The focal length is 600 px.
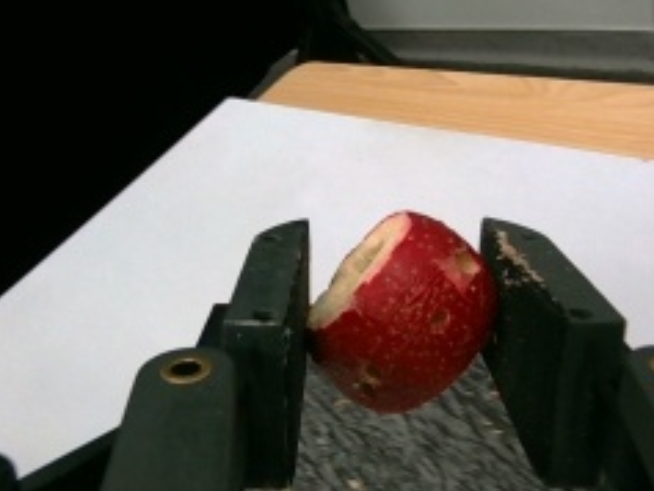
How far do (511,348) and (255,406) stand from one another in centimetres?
3.6

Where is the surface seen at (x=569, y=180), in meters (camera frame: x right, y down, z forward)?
(0.140, -0.037, 0.339)

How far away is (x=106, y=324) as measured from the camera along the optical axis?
0.425 meters

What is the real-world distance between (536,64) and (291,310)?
1359 millimetres

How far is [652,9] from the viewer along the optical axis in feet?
3.851

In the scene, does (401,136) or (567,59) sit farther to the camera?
(567,59)

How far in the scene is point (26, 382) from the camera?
1.370 ft

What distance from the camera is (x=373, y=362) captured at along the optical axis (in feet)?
0.276

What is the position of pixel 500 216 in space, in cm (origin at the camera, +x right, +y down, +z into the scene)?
(10.0, -1.7, 34.3)

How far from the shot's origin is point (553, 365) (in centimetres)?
7.3

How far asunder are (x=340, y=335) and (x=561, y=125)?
0.364m

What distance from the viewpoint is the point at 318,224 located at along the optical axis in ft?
1.330

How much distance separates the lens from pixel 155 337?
394 mm

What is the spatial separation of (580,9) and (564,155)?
3.560 feet

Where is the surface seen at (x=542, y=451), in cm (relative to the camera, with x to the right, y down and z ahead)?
(2.8, 2.6, 7.8)

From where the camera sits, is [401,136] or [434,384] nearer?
[434,384]

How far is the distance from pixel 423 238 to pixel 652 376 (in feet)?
0.109

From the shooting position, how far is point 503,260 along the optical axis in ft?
0.285

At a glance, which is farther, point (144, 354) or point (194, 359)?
point (144, 354)

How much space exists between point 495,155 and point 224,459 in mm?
352

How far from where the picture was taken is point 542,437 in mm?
77

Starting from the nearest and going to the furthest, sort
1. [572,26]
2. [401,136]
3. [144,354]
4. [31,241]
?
[144,354] < [401,136] < [31,241] < [572,26]

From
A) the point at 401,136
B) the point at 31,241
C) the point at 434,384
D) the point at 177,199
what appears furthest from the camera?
the point at 31,241
